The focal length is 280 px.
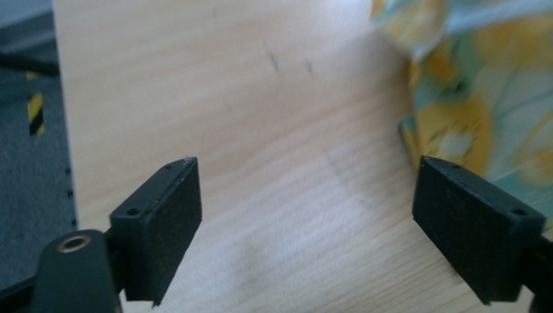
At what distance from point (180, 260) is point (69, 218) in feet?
2.90

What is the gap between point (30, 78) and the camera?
1018 mm

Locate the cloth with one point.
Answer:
(483, 98)

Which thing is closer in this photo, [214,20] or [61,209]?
[214,20]

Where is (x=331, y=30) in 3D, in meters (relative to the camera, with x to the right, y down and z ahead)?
(0.043, -0.095, 0.213)

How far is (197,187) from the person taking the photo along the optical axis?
0.10 meters

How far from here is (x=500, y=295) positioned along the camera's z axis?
0.07m

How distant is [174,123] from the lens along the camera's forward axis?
0.19m

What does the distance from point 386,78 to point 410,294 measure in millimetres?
131

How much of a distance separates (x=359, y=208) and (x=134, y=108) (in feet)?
0.53

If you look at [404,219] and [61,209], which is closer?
[404,219]

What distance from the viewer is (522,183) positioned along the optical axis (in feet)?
0.42

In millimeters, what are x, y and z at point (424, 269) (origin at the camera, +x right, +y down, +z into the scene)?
(73, 55, 137)

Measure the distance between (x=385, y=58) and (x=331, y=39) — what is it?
0.04m

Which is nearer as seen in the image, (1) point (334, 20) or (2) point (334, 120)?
(2) point (334, 120)

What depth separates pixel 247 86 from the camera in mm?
195

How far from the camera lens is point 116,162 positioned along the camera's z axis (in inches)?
6.93

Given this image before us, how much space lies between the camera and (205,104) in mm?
191
